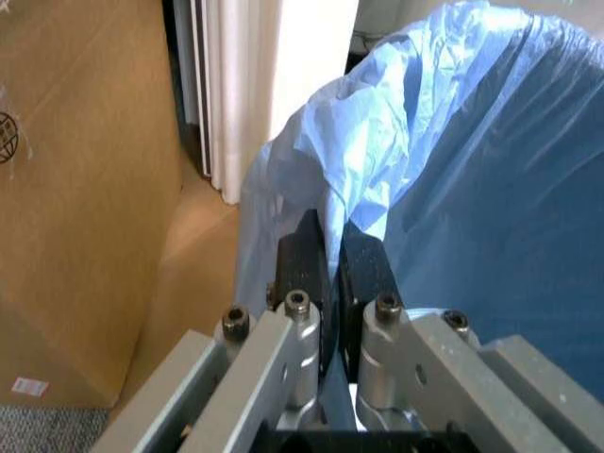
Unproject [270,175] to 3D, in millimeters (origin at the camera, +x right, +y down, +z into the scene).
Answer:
(-13, -18, 138)

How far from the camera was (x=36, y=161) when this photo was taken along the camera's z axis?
0.751 feet

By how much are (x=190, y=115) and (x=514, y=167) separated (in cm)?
56.4

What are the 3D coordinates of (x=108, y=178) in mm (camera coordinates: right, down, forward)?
(-202, -39, 322)

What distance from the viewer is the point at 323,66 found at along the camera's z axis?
16.88 inches

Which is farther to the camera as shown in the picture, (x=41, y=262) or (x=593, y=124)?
(x=41, y=262)

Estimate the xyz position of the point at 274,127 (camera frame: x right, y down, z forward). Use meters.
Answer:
(-0.035, -0.105, 0.427)

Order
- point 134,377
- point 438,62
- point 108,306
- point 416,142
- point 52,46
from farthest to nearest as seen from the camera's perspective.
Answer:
point 134,377 → point 108,306 → point 52,46 → point 416,142 → point 438,62

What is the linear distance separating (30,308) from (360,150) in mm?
284

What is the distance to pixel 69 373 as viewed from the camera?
12.60 inches

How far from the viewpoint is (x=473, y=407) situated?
60mm

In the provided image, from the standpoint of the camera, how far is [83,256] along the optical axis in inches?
11.74

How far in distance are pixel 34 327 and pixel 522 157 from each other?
1.233 ft

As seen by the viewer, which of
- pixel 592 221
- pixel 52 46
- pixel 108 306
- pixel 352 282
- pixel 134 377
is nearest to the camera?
pixel 352 282

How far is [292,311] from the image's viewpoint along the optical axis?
0.290 feet

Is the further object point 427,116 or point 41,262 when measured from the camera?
point 41,262

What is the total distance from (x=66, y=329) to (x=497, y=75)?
1.229 ft

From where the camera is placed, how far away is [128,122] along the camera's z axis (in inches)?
13.68

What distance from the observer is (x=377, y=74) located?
123mm

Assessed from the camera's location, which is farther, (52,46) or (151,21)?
(151,21)

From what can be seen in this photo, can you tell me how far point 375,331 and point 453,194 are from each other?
0.149 metres

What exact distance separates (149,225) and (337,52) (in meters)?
0.324

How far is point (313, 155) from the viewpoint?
0.109m
